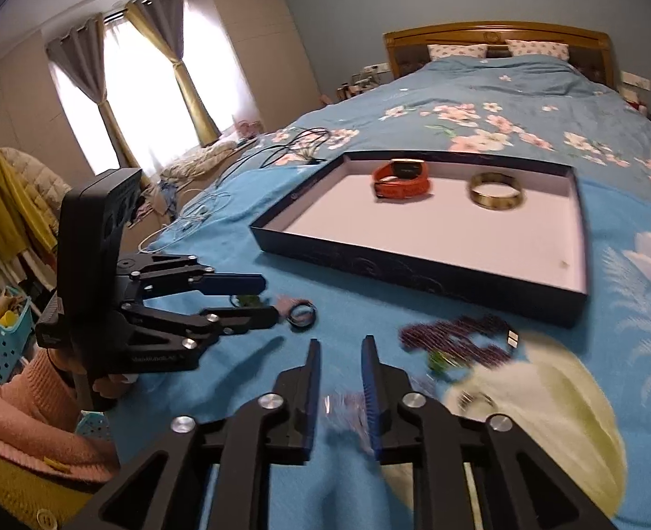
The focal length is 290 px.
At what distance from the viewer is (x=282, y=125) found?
2499 millimetres

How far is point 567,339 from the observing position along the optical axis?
12.2cm

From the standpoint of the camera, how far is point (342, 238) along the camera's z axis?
27.4cm

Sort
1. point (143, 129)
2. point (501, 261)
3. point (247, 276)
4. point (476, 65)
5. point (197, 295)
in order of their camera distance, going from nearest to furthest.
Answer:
1. point (501, 261)
2. point (247, 276)
3. point (197, 295)
4. point (476, 65)
5. point (143, 129)

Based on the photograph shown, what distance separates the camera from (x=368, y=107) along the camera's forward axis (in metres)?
1.087

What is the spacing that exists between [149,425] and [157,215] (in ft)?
6.830

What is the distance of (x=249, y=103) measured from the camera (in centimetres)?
224.9

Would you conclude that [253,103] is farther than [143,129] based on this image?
Yes

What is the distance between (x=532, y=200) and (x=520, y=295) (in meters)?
0.151

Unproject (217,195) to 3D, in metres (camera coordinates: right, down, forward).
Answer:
(-0.211, -0.137, 0.521)

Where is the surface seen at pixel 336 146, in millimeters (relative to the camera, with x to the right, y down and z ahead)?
(33, -381, 868)

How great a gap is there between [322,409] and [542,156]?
56.8 centimetres

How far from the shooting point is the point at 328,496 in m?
0.110

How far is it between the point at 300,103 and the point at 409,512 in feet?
9.946

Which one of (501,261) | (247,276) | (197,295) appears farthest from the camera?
(197,295)

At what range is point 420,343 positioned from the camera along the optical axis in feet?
0.534

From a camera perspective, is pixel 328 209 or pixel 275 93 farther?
pixel 275 93

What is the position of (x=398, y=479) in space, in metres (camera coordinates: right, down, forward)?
(0.034, 0.103, 0.107)

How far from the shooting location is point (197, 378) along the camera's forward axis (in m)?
0.197

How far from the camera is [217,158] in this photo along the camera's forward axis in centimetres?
211.9

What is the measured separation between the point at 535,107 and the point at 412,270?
101.6 centimetres

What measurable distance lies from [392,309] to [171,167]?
2.413m

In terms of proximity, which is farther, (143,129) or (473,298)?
(143,129)
